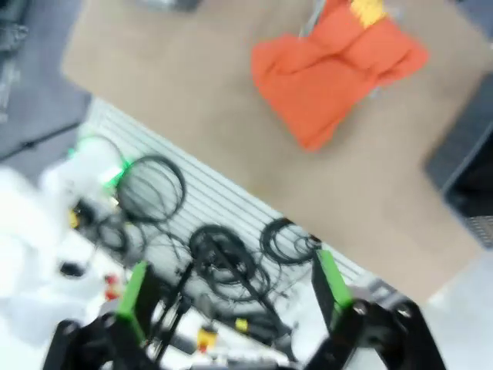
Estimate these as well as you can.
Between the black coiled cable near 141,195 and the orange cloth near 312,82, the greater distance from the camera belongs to the black coiled cable.
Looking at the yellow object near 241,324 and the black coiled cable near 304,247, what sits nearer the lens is the black coiled cable.
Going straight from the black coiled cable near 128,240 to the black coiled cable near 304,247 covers twenty-four inches.
